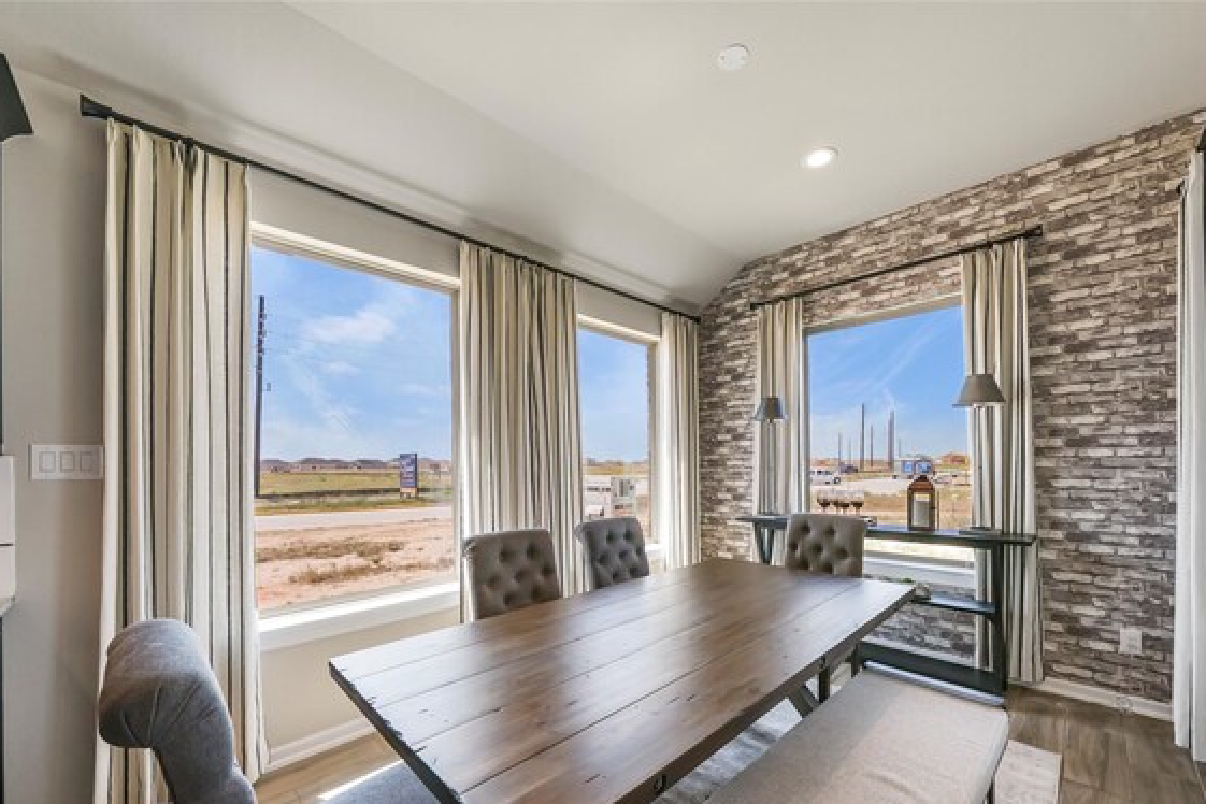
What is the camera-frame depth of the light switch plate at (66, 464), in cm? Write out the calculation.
Edges: (29, 462), (103, 462)
Actual size across the view: about 26.8 cm
Apparent size = 103 - 29 = 74 px
Focal length: about 490 px
Distance = focal length * actual size / apparent size = 490 * 26.8 / 74 = 177.5 cm
